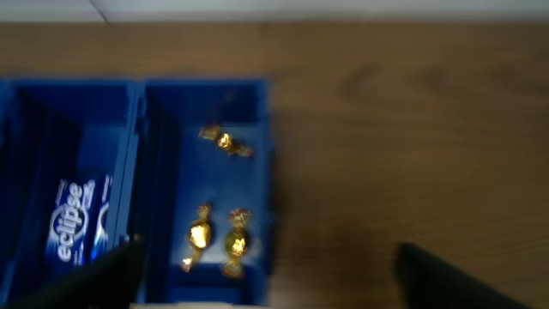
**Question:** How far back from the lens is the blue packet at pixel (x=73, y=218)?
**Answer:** About 0.240 meters.

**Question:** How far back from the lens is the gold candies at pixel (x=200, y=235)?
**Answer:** About 0.252 meters.

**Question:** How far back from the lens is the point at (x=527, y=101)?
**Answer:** About 0.307 meters.

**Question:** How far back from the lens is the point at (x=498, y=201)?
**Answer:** About 0.276 meters.

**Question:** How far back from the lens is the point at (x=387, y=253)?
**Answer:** About 0.261 meters.

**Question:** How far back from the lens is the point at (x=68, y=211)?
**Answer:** About 0.242 meters.

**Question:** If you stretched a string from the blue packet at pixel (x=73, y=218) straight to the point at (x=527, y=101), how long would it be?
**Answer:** About 0.471 meters.

